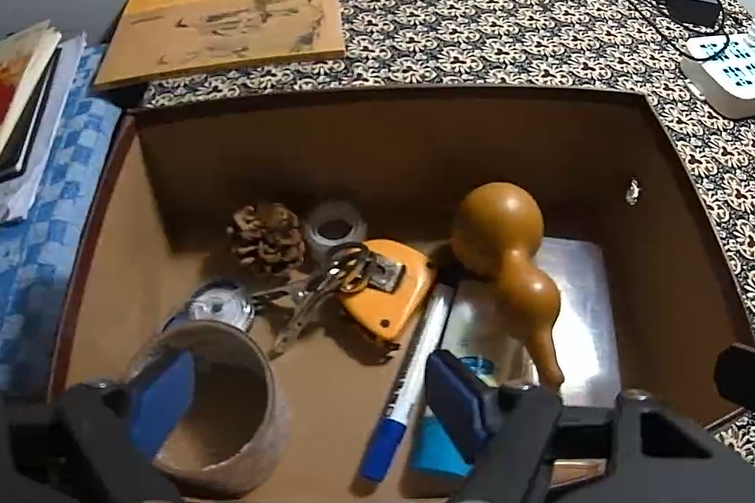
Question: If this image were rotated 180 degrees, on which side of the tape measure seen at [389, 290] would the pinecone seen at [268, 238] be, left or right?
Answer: right

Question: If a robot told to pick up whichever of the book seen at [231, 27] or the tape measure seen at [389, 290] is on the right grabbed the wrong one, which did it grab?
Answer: the book

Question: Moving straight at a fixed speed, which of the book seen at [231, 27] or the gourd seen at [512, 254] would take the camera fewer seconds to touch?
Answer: the gourd

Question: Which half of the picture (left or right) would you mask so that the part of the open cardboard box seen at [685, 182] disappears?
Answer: right

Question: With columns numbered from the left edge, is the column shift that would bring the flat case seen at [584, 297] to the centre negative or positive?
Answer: negative

